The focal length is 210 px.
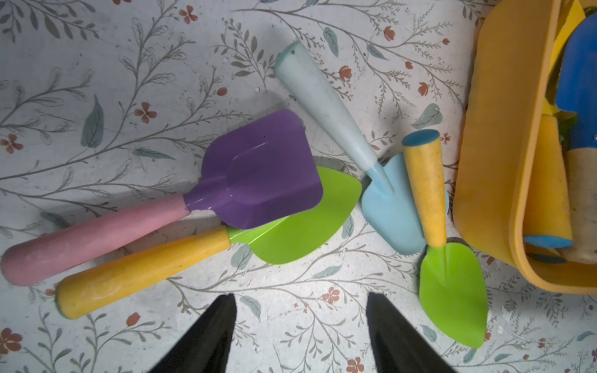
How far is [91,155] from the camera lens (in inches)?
5.96

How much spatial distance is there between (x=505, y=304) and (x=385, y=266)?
0.502 feet

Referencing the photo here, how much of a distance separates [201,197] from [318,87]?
0.111 m

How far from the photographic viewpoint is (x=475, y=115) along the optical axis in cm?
18.5

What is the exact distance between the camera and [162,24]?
15.4cm

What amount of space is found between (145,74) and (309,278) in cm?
20.0

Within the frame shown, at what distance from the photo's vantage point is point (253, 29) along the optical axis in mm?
165

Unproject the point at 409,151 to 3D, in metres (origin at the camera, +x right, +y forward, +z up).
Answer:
(0.086, 0.159, 0.025)

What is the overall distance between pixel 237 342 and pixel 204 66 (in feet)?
0.697

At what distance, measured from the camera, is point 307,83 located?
0.134m

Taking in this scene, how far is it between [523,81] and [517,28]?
0.141 ft

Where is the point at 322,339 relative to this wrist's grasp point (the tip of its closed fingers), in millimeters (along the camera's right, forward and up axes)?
(23, 96, -81)

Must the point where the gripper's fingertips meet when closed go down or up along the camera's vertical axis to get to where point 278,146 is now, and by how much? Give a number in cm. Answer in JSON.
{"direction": "up", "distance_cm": 7.8}

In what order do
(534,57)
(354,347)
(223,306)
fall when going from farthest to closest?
(354,347), (534,57), (223,306)

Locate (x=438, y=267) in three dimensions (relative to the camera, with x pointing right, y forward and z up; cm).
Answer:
(13.7, 20.3, -7.4)

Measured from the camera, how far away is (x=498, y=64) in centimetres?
16.8

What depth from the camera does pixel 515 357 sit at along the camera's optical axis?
0.232 m

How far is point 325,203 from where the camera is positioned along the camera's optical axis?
0.566 feet

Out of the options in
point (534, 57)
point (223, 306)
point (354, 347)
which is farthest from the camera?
point (354, 347)

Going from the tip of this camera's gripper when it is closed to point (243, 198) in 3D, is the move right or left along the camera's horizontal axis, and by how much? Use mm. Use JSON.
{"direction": "left", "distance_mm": 41}

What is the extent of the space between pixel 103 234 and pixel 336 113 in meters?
0.173

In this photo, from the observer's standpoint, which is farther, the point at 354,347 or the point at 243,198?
the point at 354,347

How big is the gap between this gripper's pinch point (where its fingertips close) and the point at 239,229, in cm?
8.0

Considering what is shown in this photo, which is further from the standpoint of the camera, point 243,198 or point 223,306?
point 243,198

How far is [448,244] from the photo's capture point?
0.203 meters

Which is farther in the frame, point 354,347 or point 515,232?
point 354,347

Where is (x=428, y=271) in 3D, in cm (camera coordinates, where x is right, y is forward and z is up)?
(12.8, 20.3, -7.8)
